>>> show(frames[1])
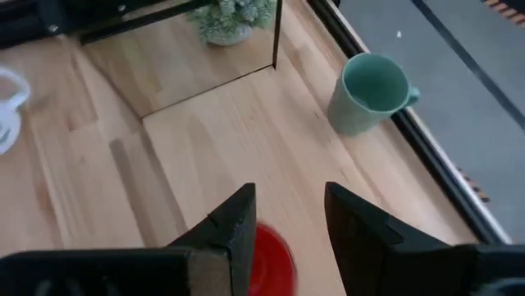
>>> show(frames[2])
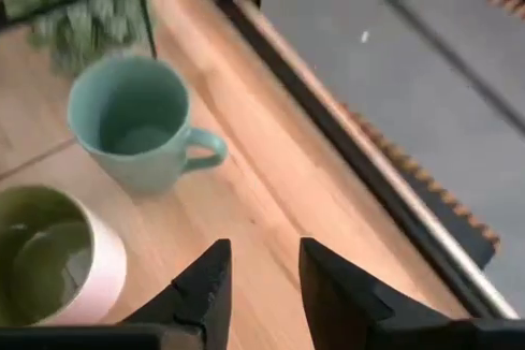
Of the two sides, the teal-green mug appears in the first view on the right.
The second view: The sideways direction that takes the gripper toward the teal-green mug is left.
